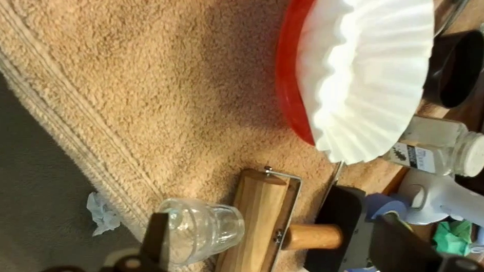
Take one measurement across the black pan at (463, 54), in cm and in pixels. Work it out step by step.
Physical size ≈ 9.2 cm
Edges: (426, 98), (481, 32)
Size in pixels = sqrt((481 - 426)^2 + (98 - 32)^2) = 86 px
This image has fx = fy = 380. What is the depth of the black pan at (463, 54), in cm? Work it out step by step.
Depth = focal length * physical size / size in pixels = 380 * 9.2 / 86 = 40.7 cm
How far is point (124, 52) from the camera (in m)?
0.241
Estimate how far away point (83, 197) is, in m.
1.068
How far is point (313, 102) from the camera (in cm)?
24.3
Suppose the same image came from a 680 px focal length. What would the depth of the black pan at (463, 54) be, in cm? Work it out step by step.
Depth = focal length * physical size / size in pixels = 680 * 9.2 / 86 = 72.7 cm
